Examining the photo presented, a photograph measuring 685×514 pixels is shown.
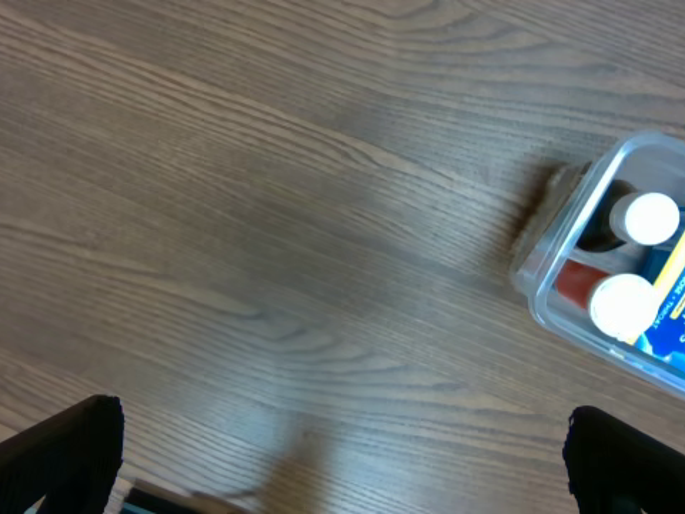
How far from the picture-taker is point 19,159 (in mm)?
393

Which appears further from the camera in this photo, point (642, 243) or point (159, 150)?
point (159, 150)

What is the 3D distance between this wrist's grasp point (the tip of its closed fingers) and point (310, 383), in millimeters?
320

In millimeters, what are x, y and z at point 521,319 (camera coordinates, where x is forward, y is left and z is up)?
(387, -150, -52)

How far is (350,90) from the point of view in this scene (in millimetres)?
369

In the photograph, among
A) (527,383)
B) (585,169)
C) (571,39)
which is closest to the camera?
(585,169)

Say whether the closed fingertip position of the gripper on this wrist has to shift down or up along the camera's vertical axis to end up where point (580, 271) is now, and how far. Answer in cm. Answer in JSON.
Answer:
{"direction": "up", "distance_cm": 2.5}

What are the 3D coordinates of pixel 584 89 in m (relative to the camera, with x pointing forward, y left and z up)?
(0.359, -0.188, 0.131)

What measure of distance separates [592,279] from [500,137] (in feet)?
0.505

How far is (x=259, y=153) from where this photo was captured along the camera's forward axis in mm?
380

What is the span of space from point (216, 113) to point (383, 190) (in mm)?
150

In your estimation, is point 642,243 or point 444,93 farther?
point 444,93

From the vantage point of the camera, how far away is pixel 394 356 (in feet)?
1.303

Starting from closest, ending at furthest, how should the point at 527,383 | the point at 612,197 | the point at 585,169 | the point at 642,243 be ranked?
the point at 642,243
the point at 612,197
the point at 585,169
the point at 527,383

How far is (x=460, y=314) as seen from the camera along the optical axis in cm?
38.9

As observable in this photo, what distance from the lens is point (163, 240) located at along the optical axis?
39.5 centimetres

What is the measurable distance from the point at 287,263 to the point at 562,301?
0.695ft

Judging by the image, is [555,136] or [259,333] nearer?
[555,136]

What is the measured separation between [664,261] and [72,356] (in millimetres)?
493

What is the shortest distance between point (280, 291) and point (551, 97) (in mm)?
268

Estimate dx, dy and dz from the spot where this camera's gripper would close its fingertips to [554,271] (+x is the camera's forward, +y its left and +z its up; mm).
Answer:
(189, -131, 25)

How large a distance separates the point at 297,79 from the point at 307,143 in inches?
2.01

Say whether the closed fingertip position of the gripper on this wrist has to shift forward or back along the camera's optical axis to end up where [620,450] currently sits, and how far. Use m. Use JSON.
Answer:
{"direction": "back", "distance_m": 0.018}

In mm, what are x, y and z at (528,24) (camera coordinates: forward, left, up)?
(355, -143, 178)

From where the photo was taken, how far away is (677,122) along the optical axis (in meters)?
0.358

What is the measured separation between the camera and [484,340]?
0.391 metres

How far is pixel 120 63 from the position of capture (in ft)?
1.236
